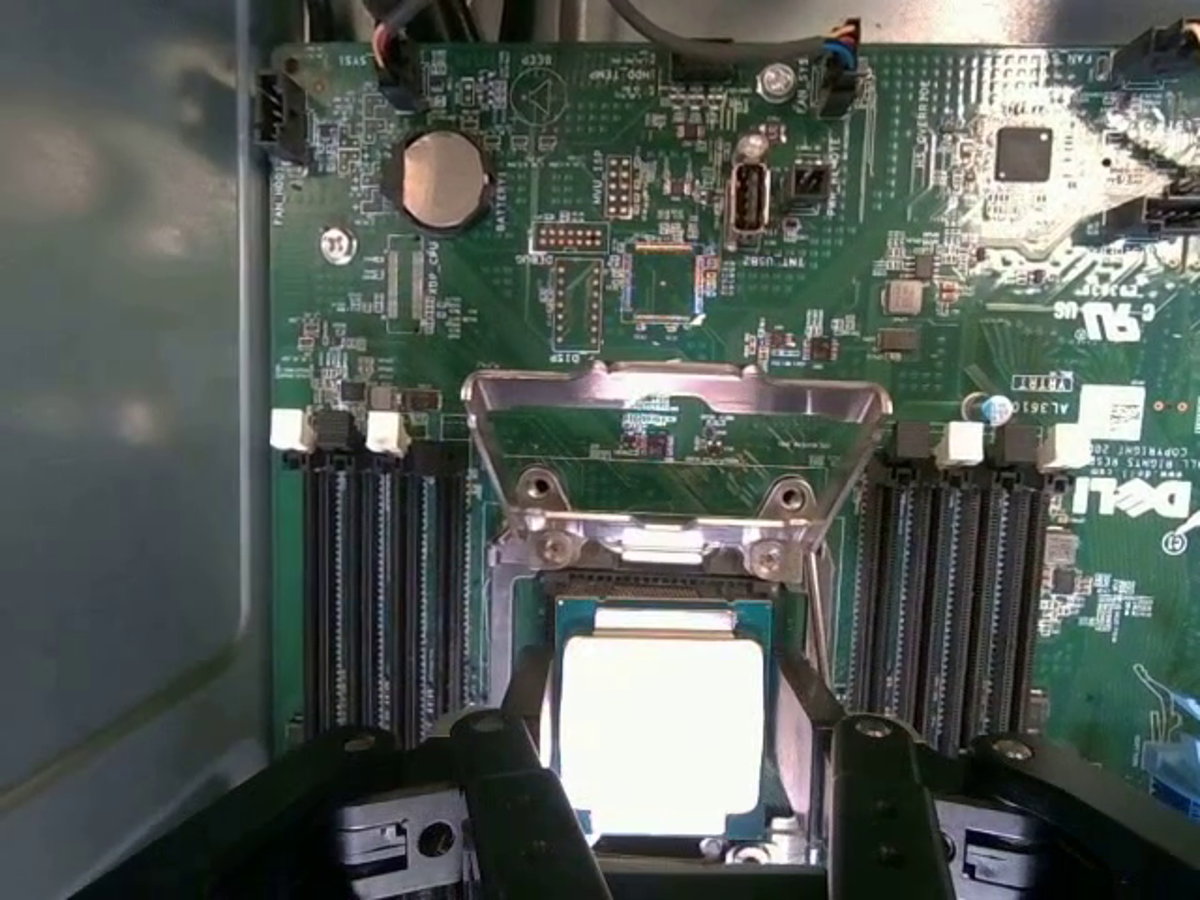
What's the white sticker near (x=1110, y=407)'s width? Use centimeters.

The white sticker near (x=1110, y=407): about 1.3 cm.

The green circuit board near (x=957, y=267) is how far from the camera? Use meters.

Looks like 0.155 m.

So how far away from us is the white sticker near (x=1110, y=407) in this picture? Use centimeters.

Approximately 15.5 cm.

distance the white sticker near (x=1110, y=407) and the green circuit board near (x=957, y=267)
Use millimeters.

Around 44 mm, point to point.

